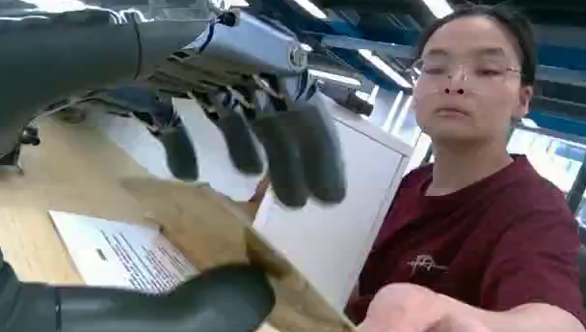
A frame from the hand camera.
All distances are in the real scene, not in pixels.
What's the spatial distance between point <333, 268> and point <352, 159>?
135 mm
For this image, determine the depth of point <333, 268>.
498 mm
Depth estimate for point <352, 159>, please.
465 mm
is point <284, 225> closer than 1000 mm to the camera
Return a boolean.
True
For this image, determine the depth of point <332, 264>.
495 mm
